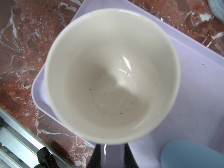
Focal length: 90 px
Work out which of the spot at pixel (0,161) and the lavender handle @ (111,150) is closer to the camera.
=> The lavender handle @ (111,150).
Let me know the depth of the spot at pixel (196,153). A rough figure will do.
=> 4 inches.
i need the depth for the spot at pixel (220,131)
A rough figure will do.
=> 6 inches.
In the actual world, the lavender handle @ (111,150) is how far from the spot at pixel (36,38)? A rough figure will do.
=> 9 inches.
